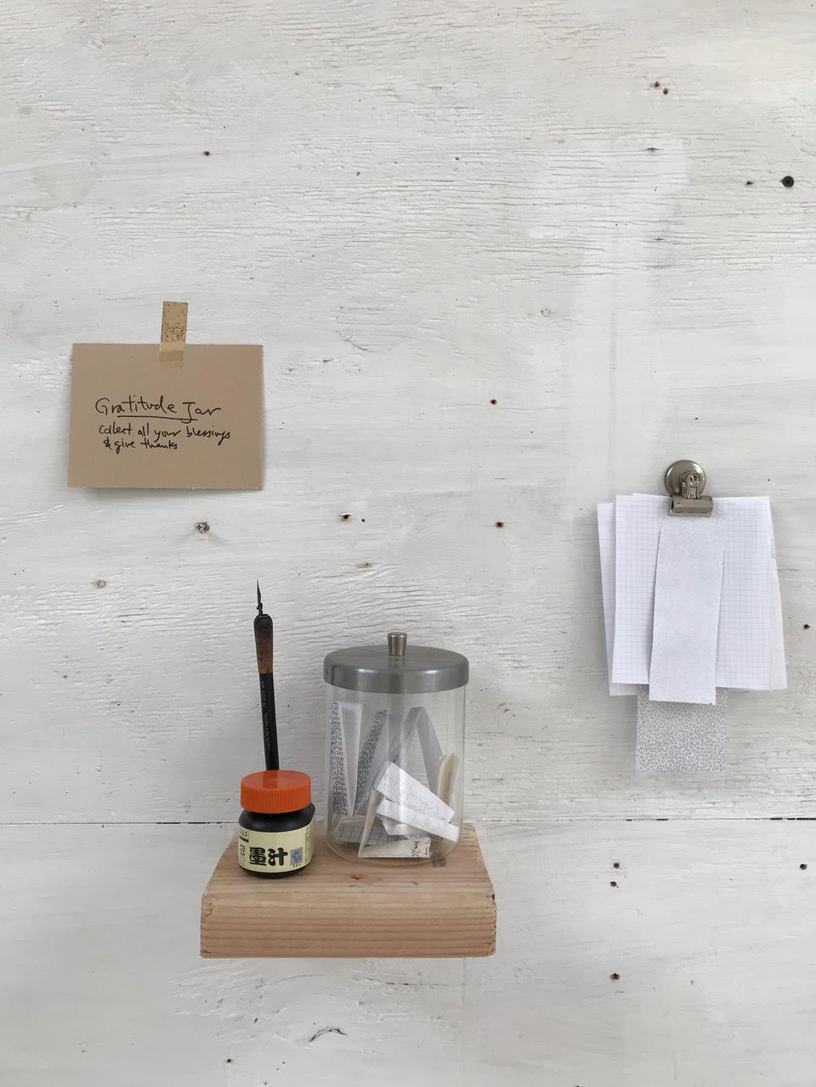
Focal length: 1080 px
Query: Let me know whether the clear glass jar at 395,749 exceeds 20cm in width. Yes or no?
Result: no
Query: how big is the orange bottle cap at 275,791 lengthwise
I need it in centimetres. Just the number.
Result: 4.9
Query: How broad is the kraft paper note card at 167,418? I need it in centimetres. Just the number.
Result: 15.0
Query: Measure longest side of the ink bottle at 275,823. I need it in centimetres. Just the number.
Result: 7.5
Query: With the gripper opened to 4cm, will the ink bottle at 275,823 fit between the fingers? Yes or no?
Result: no
